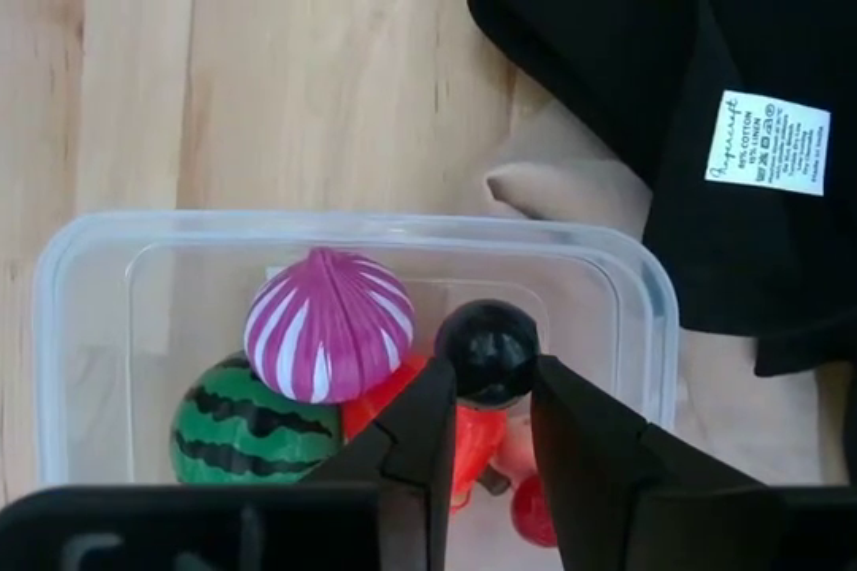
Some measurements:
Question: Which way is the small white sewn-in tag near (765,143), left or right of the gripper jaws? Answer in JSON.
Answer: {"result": "right"}

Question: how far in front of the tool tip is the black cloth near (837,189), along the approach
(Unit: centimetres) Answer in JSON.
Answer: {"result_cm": 5.5}

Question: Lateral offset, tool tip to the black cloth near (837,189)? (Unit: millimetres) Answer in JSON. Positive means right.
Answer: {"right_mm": 102}

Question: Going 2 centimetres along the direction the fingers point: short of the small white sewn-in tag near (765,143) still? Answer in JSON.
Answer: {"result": true}

